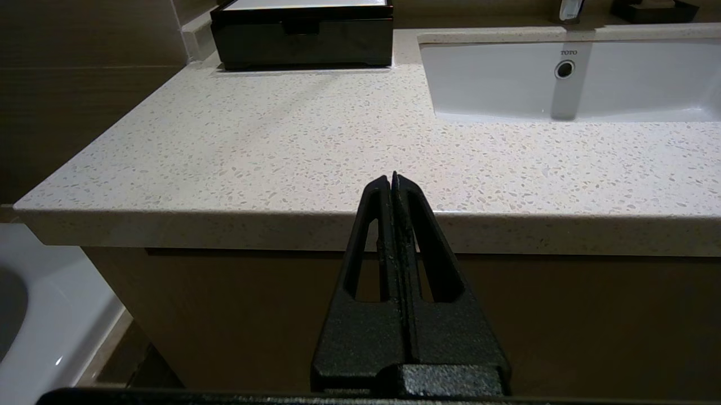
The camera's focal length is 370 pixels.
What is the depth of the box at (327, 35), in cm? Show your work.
Physical span ≈ 21.3 cm
Endpoints: (213, 35), (392, 35)
Span in pixels = 392 − 213 = 179 px
Distance = focal length × physical span ÷ span in pixels = 370 × 21.3 ÷ 179 = 44.0 cm
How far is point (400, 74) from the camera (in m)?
0.44
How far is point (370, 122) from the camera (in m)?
0.34
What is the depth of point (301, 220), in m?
0.25
